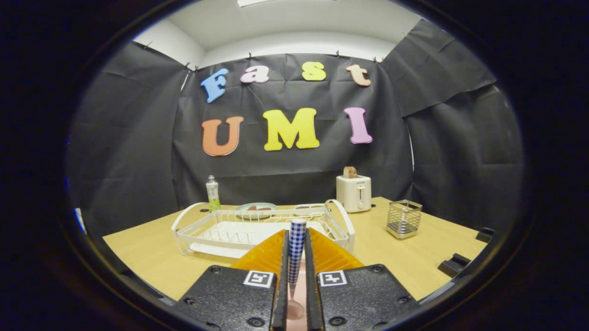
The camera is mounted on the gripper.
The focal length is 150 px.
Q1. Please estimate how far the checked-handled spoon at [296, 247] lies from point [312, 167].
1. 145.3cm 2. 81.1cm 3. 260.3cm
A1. 2. 81.1cm

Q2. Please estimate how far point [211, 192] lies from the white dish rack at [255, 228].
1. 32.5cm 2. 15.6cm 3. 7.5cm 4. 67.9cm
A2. 1. 32.5cm

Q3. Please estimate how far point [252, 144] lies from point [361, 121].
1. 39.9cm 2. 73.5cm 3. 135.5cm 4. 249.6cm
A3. 2. 73.5cm

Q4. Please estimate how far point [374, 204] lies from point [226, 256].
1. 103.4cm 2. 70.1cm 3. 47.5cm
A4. 2. 70.1cm

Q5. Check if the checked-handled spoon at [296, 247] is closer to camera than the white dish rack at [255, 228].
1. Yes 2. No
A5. 1. Yes

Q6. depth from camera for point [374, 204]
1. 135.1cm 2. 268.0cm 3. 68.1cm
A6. 3. 68.1cm

